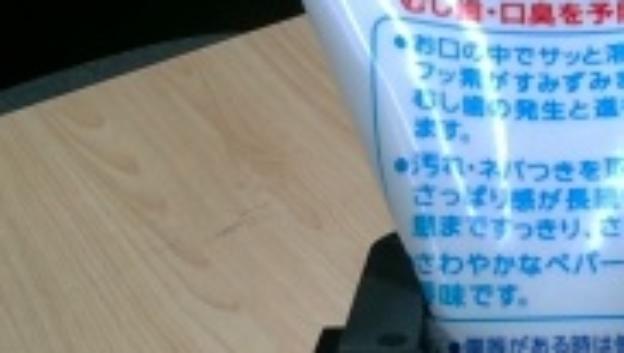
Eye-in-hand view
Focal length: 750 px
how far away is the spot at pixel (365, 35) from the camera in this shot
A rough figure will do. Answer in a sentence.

It's about 8 centimetres away.

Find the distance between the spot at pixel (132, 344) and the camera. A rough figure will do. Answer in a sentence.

I'd estimate 35 centimetres.

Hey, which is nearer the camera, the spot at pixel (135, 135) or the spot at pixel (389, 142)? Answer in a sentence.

The spot at pixel (389, 142) sits closer.

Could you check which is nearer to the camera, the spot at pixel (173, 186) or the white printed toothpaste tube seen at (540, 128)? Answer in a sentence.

That would be the white printed toothpaste tube seen at (540, 128).

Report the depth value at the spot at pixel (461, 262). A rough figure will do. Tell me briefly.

8 centimetres from the camera.

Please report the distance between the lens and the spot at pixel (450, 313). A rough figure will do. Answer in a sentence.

The depth is 8 centimetres.

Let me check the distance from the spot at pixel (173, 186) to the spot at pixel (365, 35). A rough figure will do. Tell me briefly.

Best guess: 36 centimetres.

